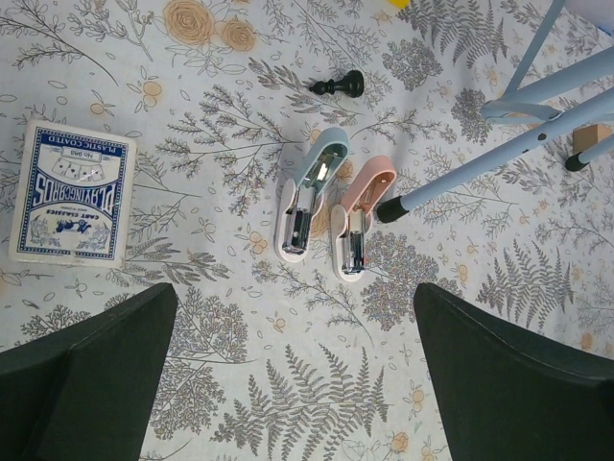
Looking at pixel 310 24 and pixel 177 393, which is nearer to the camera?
pixel 177 393

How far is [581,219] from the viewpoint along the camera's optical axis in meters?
0.51

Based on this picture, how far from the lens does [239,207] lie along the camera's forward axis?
1.079 ft

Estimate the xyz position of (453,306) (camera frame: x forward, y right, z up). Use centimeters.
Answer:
(11.5, 4.1, -2.1)

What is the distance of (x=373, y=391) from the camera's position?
0.36m

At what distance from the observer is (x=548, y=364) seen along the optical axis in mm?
74

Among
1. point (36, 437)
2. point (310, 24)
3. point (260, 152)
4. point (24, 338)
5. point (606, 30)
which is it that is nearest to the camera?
point (36, 437)

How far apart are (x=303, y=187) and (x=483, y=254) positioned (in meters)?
0.22

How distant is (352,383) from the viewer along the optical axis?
35.6 centimetres

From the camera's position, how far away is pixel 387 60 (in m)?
0.41

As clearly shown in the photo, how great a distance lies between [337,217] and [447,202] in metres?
0.14

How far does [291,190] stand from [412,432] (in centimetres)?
24.8

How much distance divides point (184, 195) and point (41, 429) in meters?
0.25

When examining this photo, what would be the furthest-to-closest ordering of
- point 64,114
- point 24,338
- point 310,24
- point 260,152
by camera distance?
point 310,24 > point 260,152 > point 64,114 > point 24,338

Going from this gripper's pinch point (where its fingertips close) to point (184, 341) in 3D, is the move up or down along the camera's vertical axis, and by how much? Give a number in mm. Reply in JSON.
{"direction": "down", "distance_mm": 61}

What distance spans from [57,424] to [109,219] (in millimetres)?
217

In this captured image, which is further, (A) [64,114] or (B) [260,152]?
(B) [260,152]

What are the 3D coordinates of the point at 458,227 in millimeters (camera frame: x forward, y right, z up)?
(424, 155, 3)

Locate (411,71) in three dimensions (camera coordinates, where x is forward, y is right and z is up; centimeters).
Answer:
(41.9, 10.5, 16.1)

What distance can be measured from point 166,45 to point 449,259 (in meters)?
0.32

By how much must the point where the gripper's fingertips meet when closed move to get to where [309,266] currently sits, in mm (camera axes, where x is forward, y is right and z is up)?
(201, 6, -10)

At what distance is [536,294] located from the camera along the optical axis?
0.46m

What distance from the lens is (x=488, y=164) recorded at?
0.31 metres

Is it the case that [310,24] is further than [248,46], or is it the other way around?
[310,24]

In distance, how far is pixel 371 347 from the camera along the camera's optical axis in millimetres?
367

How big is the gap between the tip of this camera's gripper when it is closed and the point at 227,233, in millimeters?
184

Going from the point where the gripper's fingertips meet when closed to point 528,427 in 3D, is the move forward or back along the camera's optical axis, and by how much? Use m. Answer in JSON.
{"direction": "back", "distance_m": 0.073}
